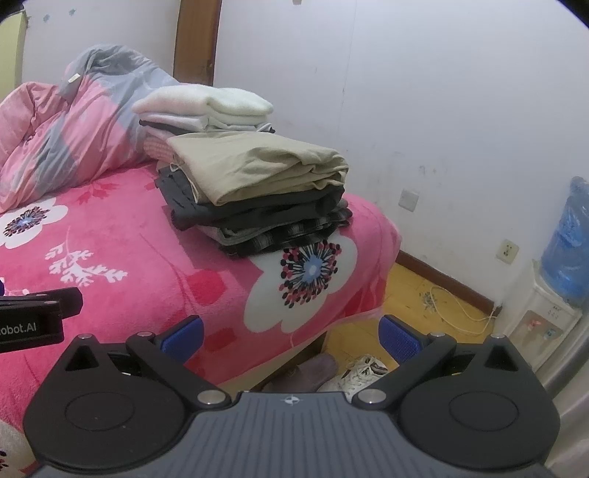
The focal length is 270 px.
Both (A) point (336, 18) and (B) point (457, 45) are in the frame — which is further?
(A) point (336, 18)

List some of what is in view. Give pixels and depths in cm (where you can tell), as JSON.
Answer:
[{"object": "cable", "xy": [459, 309]}, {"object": "beige garment", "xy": [257, 161], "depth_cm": 30.7}, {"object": "water dispenser", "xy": [563, 265]}, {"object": "pink floral blanket", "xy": [110, 235], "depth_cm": 36.9}]

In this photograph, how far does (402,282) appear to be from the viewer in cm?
117.2

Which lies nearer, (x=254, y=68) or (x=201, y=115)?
(x=201, y=115)

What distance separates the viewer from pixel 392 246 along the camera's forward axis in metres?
0.582

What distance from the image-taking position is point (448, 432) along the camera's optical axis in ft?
0.129

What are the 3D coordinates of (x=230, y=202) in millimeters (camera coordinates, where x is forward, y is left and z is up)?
(316, 71, 60)

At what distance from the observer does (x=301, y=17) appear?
3.568 feet

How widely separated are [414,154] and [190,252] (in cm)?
107.5

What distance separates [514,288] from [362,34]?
52.39 inches

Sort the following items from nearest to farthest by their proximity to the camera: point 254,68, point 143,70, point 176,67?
point 143,70 → point 254,68 → point 176,67

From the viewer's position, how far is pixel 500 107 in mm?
728

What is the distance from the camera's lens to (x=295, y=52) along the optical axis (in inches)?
48.29

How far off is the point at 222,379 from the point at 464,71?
50.22 inches

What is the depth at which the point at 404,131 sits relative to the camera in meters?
1.060

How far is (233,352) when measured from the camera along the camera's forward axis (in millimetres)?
378

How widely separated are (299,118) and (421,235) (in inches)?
35.14

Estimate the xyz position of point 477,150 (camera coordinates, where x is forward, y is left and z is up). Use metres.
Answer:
(0.872, -0.747, 0.411)
